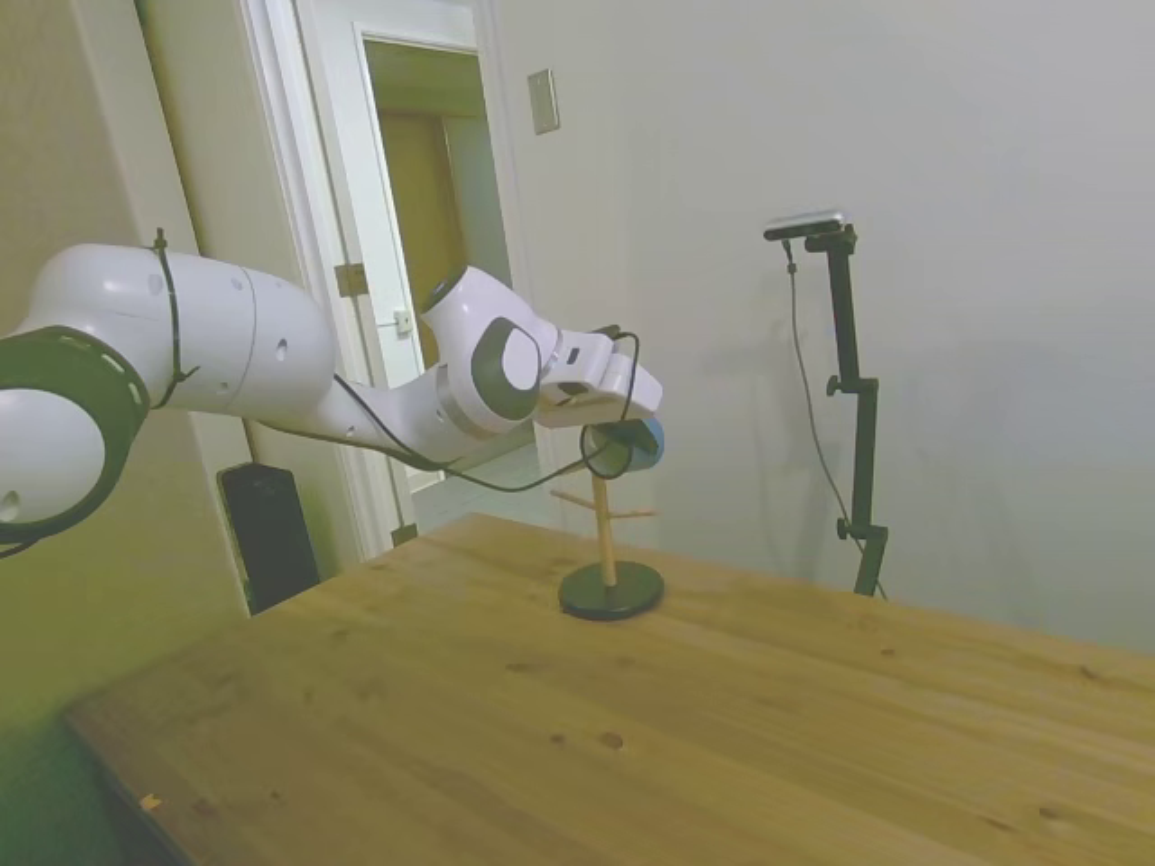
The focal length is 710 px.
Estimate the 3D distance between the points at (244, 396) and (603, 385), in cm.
36.4
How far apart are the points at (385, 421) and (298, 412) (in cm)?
15.2
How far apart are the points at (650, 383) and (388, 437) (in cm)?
28.4
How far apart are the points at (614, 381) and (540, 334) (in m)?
0.094
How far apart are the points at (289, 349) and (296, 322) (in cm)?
2.2
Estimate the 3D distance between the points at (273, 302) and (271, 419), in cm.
10.0
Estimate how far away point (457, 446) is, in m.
0.718
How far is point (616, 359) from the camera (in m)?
0.764
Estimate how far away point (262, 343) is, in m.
0.497
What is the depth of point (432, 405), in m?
0.695
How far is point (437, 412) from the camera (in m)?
0.693
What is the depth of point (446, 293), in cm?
70.0
